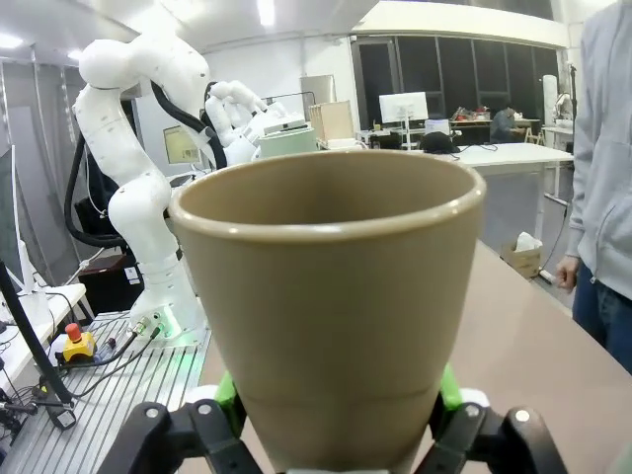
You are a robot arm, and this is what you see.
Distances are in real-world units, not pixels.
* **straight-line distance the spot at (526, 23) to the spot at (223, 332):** 7.6 m
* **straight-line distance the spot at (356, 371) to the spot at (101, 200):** 2.9 m
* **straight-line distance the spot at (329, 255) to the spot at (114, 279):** 2.4 m
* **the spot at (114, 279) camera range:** 2.0 m
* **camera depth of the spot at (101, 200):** 2.4 m
